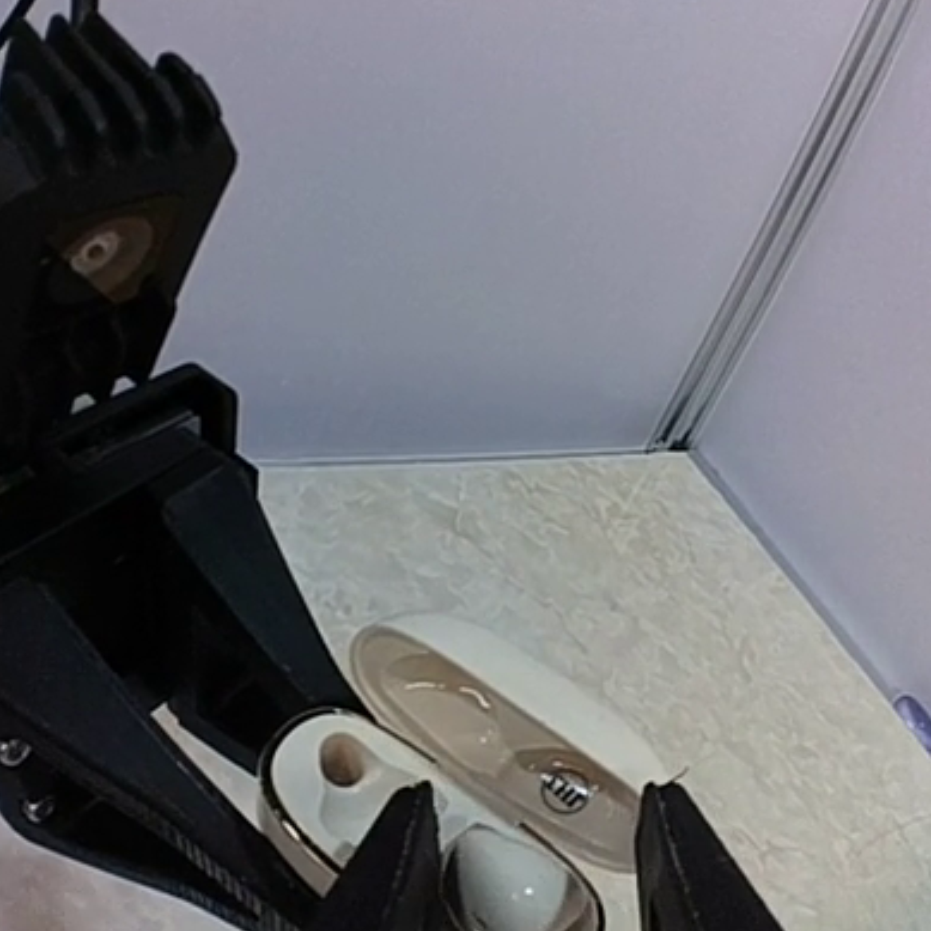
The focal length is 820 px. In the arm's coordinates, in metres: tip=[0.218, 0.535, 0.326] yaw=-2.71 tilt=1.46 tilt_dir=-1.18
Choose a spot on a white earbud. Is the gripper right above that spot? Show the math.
White earbud: pixel (510, 896)
Going straight down, the gripper lands at: (523, 841)
Error right in the picture: about -0.002 m
Error up in the picture: about -0.008 m
Picture right, in the arm's axes = (cos(yaw), sin(yaw)) = (cos(-2.71), sin(-2.71)) = (-0.908, -0.418)
Picture up, in the arm's axes = (-sin(yaw), cos(yaw)) = (0.418, -0.908)
Move = error right * picture right + error up * picture up = -0.002 * (-0.908, -0.418) + (-0.008) * (0.418, -0.908) = (-0.002, 0.008) m
Goal = tip + move = (0.218, 0.535) + (-0.002, 0.008) = (0.216, 0.543) m
Length of the move = sqrt((-0.002)^2 + 0.008^2) = 0.008 m
Lined up (within 0.02 m)? 0.008 < 0.02, so yes
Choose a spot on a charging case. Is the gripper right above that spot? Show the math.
Charging case: pixel (520, 752)
Going straight down, the gripper lands at: (523, 841)
Error right in the picture: about -0.001 m
Error up in the picture: about 0.014 m
Picture right, in the arm's axes = (cos(yaw), sin(yaw)) = (cos(-2.71), sin(-2.71)) = (-0.908, -0.418)
Picture up, in the arm's axes = (-sin(yaw), cos(yaw)) = (0.418, -0.908)
Move = error right * picture right + error up * picture up = -0.001 * (-0.908, -0.418) + 0.014 * (0.418, -0.908) = (0.007, -0.012) m
Goal = tip + move = (0.218, 0.535) + (0.007, -0.012) = (0.225, 0.523) m
Length of the move = sqrt(0.007^2 + (-0.012)^2) = 0.014 m
Lined up (within 0.02 m)? 0.014 < 0.02, so yes
